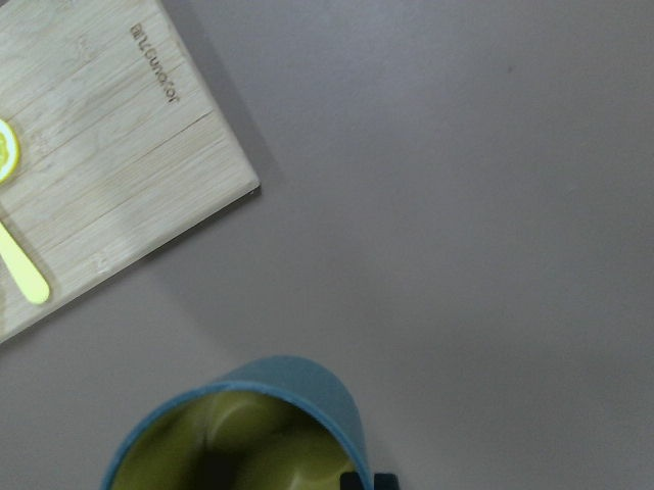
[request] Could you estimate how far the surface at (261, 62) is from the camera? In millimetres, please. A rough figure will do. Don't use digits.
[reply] Three hundred sixty-six millimetres.
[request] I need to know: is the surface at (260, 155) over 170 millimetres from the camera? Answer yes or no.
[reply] Yes.
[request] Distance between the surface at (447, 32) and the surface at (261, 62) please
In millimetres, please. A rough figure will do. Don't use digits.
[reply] One hundred forty millimetres.
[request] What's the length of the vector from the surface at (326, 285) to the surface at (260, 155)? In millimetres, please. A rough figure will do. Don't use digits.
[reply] One hundred fourteen millimetres.
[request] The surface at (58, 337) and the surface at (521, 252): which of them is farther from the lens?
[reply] The surface at (58, 337).
